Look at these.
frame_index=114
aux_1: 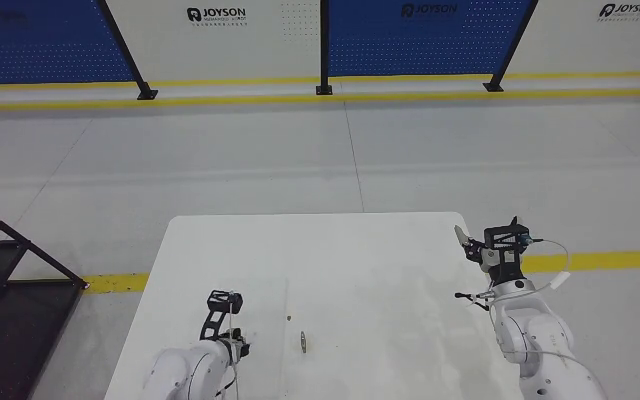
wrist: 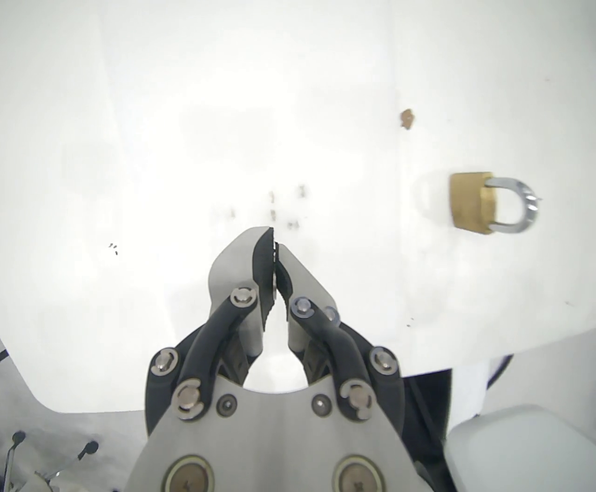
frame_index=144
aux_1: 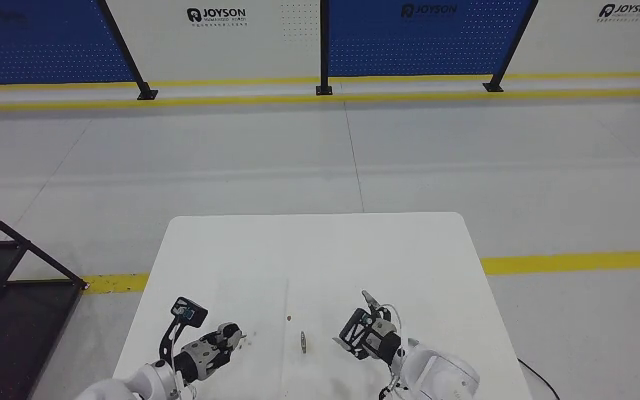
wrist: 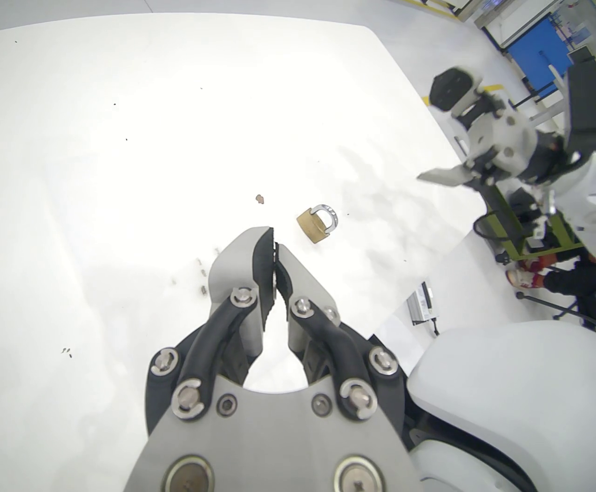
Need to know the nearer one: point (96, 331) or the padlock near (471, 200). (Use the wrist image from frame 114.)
padlock near (471, 200)
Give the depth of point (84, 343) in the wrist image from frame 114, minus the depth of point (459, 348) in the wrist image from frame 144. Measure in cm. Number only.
-7.3
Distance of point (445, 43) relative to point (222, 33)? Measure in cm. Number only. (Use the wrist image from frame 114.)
16.1
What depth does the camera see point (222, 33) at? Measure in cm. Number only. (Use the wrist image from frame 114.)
14.3
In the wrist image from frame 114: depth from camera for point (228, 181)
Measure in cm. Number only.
17.0
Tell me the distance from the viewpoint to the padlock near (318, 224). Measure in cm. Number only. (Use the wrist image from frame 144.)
28.9
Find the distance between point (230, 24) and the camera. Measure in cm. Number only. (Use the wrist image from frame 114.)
14.2
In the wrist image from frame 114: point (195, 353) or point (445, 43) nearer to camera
point (195, 353)
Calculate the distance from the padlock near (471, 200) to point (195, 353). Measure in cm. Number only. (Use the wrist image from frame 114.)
20.0
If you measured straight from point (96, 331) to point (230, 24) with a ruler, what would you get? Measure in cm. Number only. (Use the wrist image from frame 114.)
27.9
